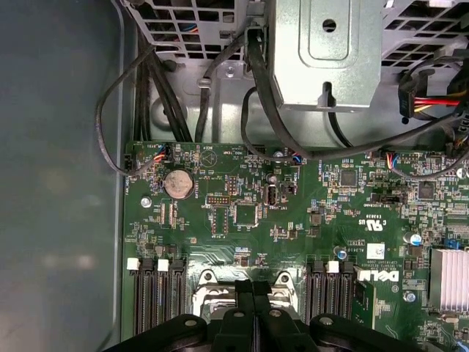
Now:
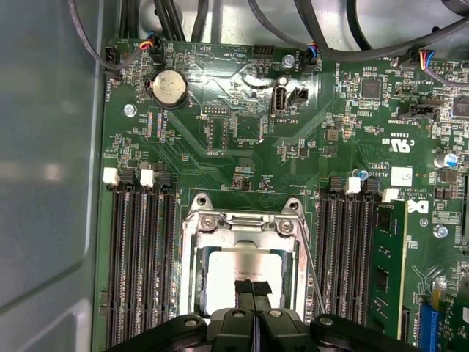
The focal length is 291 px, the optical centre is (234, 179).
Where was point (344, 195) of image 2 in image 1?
[326, 273]
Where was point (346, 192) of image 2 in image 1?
[328, 271]
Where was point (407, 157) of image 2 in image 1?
[380, 234]
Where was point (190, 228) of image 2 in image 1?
[198, 300]
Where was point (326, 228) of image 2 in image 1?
[312, 297]
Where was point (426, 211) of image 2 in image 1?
[396, 279]
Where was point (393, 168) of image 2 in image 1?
[368, 244]
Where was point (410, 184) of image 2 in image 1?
[382, 257]
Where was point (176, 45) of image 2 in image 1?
[183, 145]
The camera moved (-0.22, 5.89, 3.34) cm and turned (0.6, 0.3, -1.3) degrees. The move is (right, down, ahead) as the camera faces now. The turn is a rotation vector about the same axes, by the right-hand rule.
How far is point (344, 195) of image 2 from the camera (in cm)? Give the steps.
Match in image 1: (326, 273)
Lens distortion: small
Without the rotation = (326, 273) rotated by (-0.6, -0.3, 1.3) degrees = (322, 278)
Disparity in y = 278 − 195 = 83 px
Pixels from centre = 278 − 179 = 99 px
Depth = (focal length × move down − pixels from centre × move ahead) / disparity = (291 × 5.89 − 99 × 3.34) / 83 = (1713.99 − 330.66) / 83 = 1383.33 / 83 = 16.7 cm
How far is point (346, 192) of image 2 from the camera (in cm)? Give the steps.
Match in image 1: (328, 271)
Lens distortion: small
Without the rotation = (328, 271) rotated by (-0.6, -0.3, 1.3) degrees = (324, 276)
Disparity in y = 276 − 192 = 84 px
Pixels from centre = 276 − 179 = 97 px
Depth = (focal length × move down − pixels from centre × move ahead) / disparity = (291 × 5.89 − 97 × 3.34) / 84 = (1713.99 − 323.98) / 84 = 1390.01 / 84 = 16.5 cm
